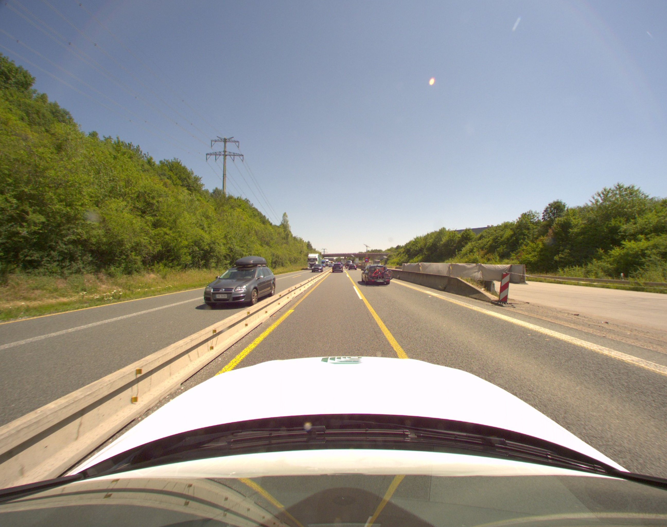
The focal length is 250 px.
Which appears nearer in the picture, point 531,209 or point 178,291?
point 178,291

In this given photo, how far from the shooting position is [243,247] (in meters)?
33.0

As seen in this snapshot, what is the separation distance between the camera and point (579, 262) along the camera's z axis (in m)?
29.7

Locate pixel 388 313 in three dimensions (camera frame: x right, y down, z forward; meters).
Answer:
(1.50, 1.52, 7.48)

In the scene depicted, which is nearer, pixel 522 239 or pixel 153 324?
pixel 153 324

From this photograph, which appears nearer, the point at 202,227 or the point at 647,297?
the point at 647,297

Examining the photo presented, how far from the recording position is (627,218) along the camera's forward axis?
2875cm

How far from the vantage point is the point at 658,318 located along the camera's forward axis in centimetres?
800

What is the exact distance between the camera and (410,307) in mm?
8542

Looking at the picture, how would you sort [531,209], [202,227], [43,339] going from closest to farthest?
[43,339] → [202,227] → [531,209]

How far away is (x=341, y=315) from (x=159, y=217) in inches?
702

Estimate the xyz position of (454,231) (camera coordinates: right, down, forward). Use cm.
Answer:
(3421, -874, 7313)

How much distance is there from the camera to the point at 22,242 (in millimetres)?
10524

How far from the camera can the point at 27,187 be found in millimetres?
10138

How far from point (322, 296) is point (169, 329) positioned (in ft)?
21.6

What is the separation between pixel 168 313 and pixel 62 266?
8512mm

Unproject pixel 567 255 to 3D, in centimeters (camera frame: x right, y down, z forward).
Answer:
(2912, -76, 3168)

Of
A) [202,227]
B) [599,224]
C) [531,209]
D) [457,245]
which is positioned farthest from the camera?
[457,245]

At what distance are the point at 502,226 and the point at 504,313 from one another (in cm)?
6208

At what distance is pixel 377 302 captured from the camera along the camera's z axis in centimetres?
949

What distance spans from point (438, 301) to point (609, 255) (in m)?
29.8

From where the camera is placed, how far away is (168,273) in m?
18.3

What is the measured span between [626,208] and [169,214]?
4884cm
